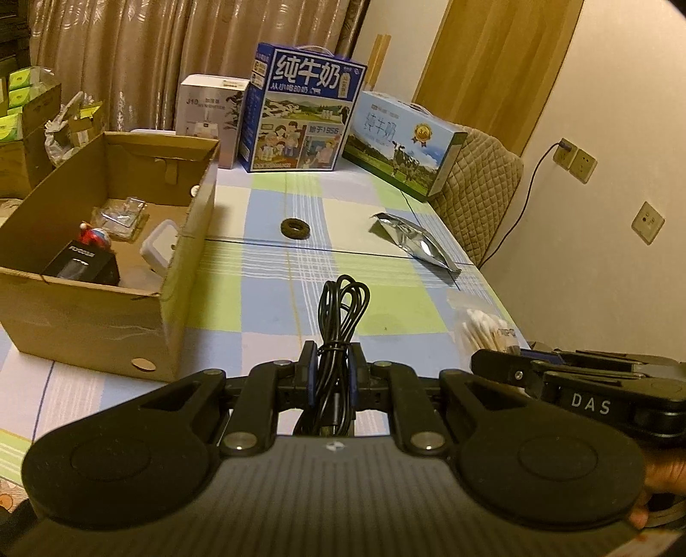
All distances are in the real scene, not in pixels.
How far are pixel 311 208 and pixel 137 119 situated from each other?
4.760 ft

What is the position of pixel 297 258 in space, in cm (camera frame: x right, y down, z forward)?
(-5.8, -1.9, 49.1)

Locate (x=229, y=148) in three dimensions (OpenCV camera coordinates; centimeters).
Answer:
(-22.3, -25.7, 61.3)

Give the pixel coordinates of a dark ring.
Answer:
(295,228)

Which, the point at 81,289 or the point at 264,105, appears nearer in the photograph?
the point at 81,289

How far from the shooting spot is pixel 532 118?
0.893m

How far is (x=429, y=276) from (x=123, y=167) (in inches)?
22.26

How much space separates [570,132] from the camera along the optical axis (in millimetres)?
779

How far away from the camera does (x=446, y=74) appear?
76.5cm

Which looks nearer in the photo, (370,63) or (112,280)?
(112,280)

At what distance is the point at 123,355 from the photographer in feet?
0.784

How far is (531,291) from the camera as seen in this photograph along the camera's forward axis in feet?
3.163

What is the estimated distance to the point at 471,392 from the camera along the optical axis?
8.3cm

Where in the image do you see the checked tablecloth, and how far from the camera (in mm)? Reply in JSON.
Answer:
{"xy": [265, 299], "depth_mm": 408}

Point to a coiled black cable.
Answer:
[340,316]

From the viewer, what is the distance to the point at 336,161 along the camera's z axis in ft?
2.486

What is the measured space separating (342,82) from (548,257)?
2.769 ft

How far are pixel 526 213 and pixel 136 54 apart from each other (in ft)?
6.279

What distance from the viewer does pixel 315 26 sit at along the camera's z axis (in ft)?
4.017

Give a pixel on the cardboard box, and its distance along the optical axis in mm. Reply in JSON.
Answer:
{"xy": [106, 316], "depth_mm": 204}
